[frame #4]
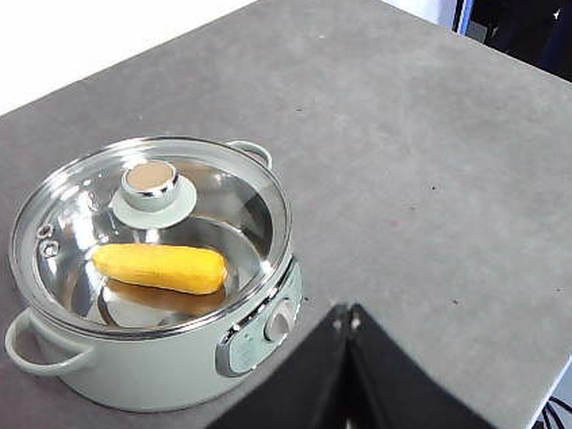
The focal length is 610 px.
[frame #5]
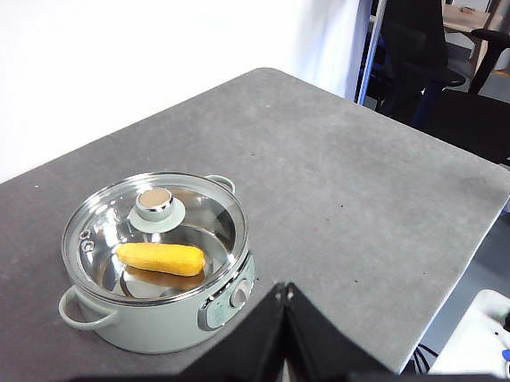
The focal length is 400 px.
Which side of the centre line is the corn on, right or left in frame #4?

left

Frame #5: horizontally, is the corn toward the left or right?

left

